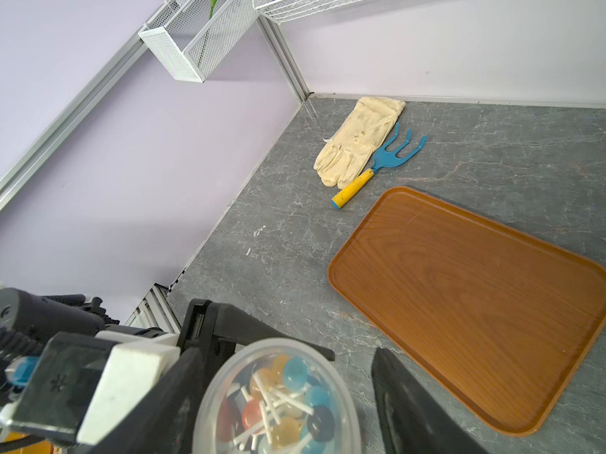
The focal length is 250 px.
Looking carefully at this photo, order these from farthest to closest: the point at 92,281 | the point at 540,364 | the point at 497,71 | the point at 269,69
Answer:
the point at 269,69
the point at 92,281
the point at 497,71
the point at 540,364

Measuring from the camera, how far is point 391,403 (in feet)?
0.275

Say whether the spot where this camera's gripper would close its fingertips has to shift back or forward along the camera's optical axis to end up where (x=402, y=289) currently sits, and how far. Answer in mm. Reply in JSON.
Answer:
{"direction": "forward", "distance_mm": 320}

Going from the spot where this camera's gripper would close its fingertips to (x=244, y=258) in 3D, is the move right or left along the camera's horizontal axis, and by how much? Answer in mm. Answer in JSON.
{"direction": "left", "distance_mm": 134}

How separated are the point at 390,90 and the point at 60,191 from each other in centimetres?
76.9

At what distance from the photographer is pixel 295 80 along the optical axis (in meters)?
0.789

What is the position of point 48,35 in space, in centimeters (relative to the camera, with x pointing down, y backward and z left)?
(-32.3, -42.0, 46.3)

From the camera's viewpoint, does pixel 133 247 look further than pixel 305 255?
Yes

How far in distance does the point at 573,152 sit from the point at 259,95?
0.676m

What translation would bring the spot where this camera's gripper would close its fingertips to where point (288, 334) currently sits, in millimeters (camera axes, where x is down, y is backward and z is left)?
(134, -372, 22)

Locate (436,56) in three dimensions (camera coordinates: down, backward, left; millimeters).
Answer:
(-310, -507, -256)

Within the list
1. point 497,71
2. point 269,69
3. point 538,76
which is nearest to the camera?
point 538,76

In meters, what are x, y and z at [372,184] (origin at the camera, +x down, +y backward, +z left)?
(-0.082, -0.537, -0.141)

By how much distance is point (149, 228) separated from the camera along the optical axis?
2.089 ft

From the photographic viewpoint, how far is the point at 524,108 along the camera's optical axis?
0.468 m

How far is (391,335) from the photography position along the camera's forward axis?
39.4 cm

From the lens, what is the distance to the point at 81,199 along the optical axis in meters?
0.522

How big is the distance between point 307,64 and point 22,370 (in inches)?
32.22

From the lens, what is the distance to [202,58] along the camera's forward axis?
18.51 inches

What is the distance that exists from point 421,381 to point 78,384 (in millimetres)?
381

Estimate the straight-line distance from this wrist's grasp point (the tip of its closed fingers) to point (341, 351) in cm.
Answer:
35.3

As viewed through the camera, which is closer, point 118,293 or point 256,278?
point 256,278

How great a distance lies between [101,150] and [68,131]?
64mm

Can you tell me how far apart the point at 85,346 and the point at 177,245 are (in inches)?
25.99

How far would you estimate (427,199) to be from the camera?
462 millimetres

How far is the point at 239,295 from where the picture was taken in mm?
559

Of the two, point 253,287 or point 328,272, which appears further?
point 253,287
